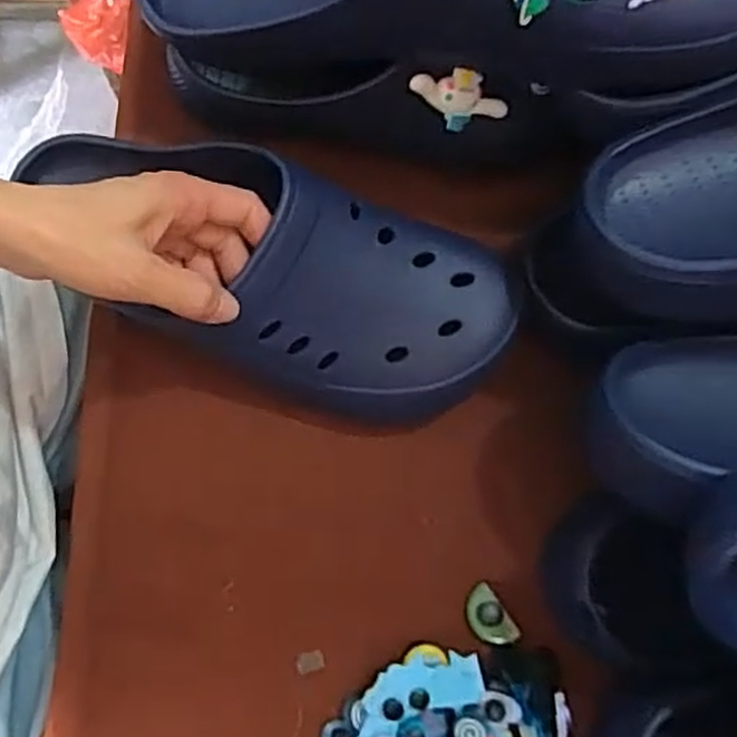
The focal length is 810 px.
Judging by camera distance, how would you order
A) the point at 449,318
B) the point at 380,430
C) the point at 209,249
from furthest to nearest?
the point at 380,430 > the point at 449,318 > the point at 209,249

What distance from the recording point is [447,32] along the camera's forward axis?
37.9 cm

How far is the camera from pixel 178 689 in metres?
0.448

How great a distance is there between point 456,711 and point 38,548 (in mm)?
272

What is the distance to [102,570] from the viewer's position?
0.448 meters

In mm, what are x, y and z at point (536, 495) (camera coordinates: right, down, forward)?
(88, 67, 496)

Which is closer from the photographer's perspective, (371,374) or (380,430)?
(371,374)

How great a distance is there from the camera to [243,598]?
455mm

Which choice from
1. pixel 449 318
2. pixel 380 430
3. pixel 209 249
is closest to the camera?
pixel 209 249

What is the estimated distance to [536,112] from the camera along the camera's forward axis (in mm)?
484

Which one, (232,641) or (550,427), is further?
(550,427)

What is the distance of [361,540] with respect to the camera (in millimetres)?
474

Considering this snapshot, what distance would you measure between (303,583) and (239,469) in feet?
0.229

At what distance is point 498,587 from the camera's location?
1.590ft

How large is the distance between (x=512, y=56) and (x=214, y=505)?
0.926 feet

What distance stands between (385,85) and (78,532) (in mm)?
302

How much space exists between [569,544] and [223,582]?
18.3 centimetres

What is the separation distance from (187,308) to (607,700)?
311 millimetres

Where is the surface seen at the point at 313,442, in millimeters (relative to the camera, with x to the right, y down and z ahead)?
(-34, 40, 473)

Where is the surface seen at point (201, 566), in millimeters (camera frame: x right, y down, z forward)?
(-95, 108, 454)

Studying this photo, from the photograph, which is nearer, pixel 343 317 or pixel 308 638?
pixel 343 317

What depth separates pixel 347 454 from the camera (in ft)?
1.566

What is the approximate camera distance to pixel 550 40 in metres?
0.370
